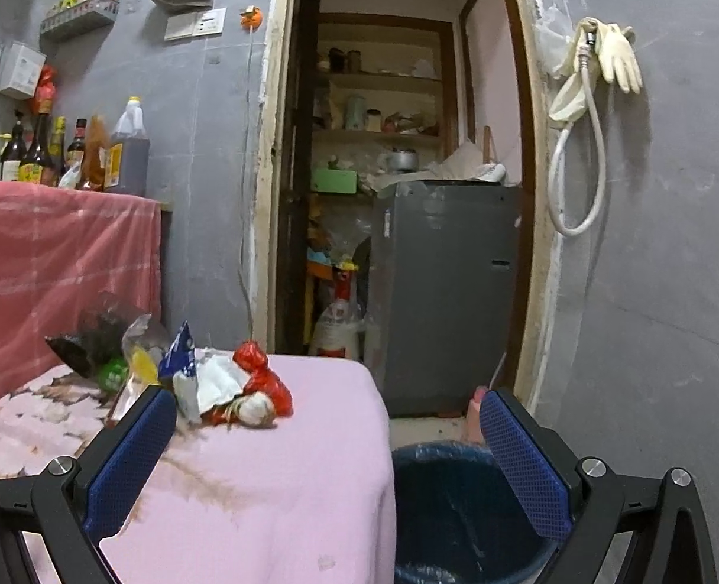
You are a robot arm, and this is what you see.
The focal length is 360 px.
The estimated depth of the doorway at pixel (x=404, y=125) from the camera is 1967 mm.
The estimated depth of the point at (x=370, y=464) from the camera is 287 mm.
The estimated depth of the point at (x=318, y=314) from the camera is 1785 mm.
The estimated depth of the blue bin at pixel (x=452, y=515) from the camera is 492 mm.
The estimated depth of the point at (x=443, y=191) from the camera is 1147 mm.
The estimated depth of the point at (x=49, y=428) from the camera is 236 mm.
